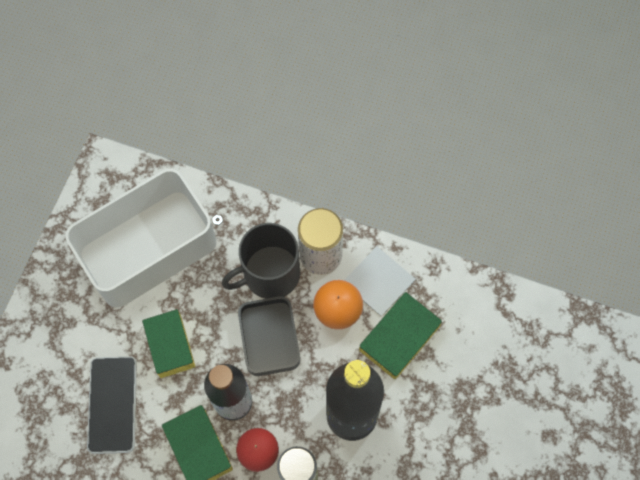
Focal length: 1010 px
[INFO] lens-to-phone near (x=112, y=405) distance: 1.5 m
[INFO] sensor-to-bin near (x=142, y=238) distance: 1.6 m
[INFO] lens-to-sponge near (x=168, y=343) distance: 1.5 m
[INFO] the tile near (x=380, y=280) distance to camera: 1.6 m
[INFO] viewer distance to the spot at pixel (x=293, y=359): 1.5 m
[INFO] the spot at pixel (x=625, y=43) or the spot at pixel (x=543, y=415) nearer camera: the spot at pixel (x=543, y=415)
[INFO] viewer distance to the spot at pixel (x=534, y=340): 1.5 m
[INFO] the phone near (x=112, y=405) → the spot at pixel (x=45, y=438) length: 0.1 m
